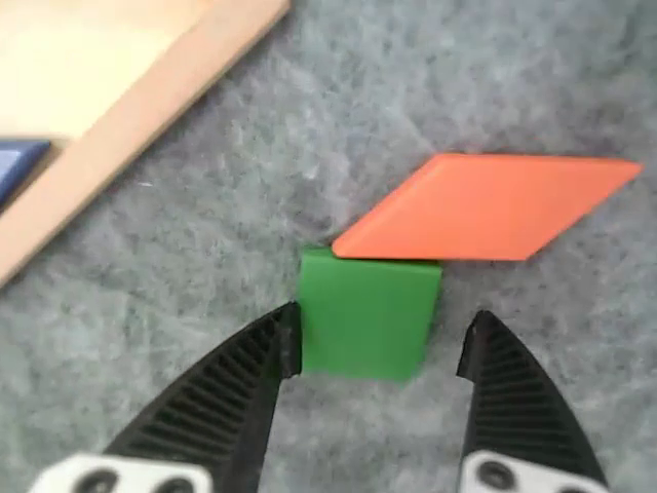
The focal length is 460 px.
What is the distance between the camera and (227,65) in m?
0.100

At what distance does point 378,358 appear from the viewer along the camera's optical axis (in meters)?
0.120

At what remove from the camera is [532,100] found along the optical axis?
0.368 feet

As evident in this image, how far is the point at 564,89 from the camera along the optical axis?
0.367 feet

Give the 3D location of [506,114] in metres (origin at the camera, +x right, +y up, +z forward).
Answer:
(0.041, 0.032, 0.113)

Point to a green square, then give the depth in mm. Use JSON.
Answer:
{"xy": [370, 313], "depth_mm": 117}

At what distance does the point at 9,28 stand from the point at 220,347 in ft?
0.272

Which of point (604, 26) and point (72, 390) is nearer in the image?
point (604, 26)

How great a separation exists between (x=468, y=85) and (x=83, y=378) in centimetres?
12.9

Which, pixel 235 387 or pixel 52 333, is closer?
pixel 235 387

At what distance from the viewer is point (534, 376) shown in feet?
0.326

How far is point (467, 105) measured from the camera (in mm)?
111

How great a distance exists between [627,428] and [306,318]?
0.372 ft

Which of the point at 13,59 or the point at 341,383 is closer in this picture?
the point at 13,59

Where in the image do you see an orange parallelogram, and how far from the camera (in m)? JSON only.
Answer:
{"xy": [484, 206], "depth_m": 0.112}

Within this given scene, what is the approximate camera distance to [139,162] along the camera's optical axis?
113mm

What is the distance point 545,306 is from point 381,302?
0.164 feet

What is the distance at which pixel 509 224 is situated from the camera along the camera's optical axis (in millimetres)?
114

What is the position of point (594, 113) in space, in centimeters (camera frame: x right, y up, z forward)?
(6.3, 3.3, 11.4)
